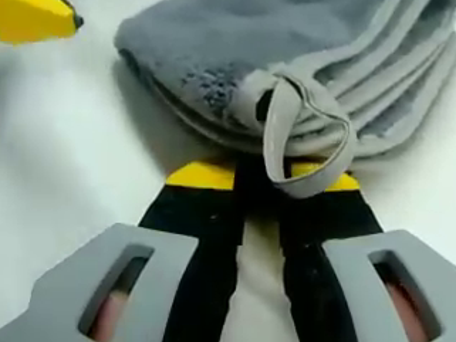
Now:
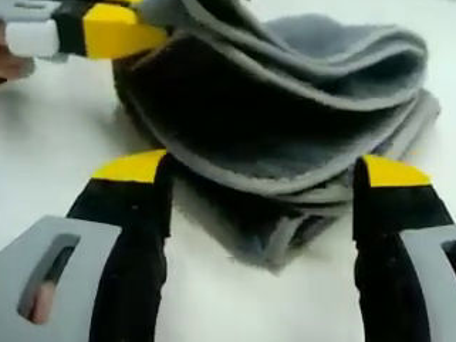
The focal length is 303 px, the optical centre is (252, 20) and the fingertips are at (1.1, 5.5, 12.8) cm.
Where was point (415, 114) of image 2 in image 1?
[443, 60]
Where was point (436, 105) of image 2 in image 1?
out of view
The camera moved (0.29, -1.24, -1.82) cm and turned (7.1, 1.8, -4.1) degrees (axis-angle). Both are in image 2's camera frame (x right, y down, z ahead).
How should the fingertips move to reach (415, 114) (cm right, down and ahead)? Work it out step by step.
In image 1: (443, 60)
Lens distortion: too large to triangulate
Depth ~ 17.9 cm
Right of the camera ~ 11.1 cm
Down from the camera ~ 6.4 cm
From the fingertips = (right, down, depth) - fingertips = (11.1, 6.4, 17.9) - (1.1, 5.5, 12.8) = (10.0, 0.9, 5.1) cm
Between the fingers? no
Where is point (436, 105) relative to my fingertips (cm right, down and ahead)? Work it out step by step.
In image 1: out of view, so can't triangulate
Depth ~ 19.7 cm
Right of the camera ~ 14.3 cm
Down from the camera ~ 6.6 cm
From the fingertips = (right, down, depth) - fingertips = (14.3, 6.6, 19.7) - (1.1, 5.5, 12.8) = (13.2, 1.1, 6.9) cm
Between the fingers? no
